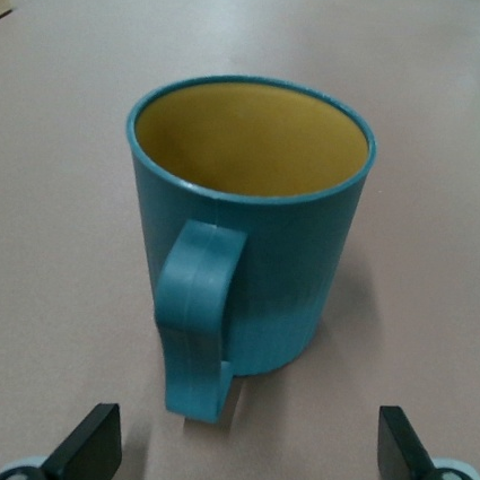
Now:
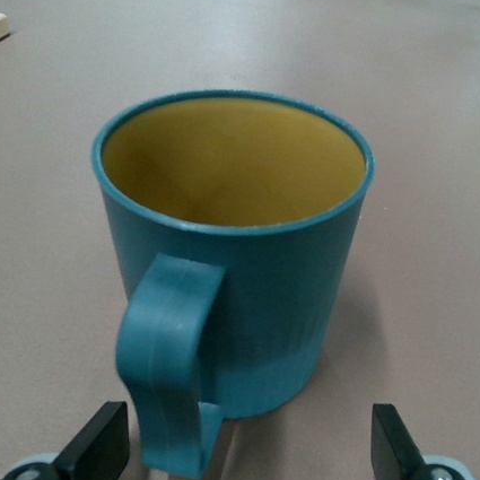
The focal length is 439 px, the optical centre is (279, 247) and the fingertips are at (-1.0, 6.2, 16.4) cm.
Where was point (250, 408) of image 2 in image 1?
[257, 366]
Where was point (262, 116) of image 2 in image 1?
[273, 101]
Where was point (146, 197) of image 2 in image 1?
[173, 169]
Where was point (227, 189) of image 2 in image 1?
[238, 168]
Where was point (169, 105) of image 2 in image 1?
[191, 88]
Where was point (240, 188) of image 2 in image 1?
[249, 167]
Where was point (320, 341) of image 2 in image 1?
[320, 310]
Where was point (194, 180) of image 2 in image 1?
[210, 157]
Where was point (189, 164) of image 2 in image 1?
[204, 143]
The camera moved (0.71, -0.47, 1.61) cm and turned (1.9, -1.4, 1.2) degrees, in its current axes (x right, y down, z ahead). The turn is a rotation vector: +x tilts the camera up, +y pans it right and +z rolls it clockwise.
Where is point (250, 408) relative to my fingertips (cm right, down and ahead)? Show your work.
Match in image 1: (257, 366)
Lens distortion: small
Without the rotation = (257, 366) rotated by (-1.9, 1.4, -1.2) degrees = (270, 382)
Shift in y = 382 − 408 = -26 px
Pixels from centre = 382 − 247 = 135 px
Depth = (focal length × move down − pixels from centre × move ahead) ÷ shift = (439 × (-0.47) − 135 × 1.61) ÷ (-26) = (-206.33 − 217.35) ÷ (-26) = -423.68 ÷ (-26) = 16.3 cm
Right of the camera = (x − centre x) × depth ÷ focal length = (250 − 279) × 16.3 ÷ 439 = -1.1 cm
Down from the camera = (y − centre y) × depth ÷ focal length = (408 − 247) × 16.3 ÷ 439 = 6.0 cm
Offset = (right, down, depth) − fingertips = (-1.1, 6.0, 16.3) − (-1.0, 6.2, 16.4) = (-0.1, -0.2, -0.1) cm
Between the fingers? yes
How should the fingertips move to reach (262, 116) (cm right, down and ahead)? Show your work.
Match in image 1: (273, 101)
Lens distortion: small
Without the rotation = (273, 101) rotated by (-1.9, 1.4, -1.2) degrees = (281, 117)
Shift in x = 281 − 262 = 19 px
Pixels from centre = 281 − 279 = 2 px
Depth = (focal length × move right − pixels from centre × move ahead) ÷ shift = (439 × 0.71 − 2 × 1.61) ÷ 19 = (311.69 − 3.22) ÷ 19 = 308.47 ÷ 19 = 16.2 cm
Right of the camera = (x − centre x) × depth ÷ focal length = (262 − 279) × 16.2 ÷ 439 = -0.6 cm
Down from the camera = (y − centre y) × depth ÷ focal length = (116 − 247) × 16.2 ÷ 439 = -4.8 cm
Offset = (right, down, depth) − fingertips = (-0.6, -4.8, 16.2) − (-1.0, 6.2, 16.4) = (0.4, -11.0, -0.2) cm
Between the fingers? no
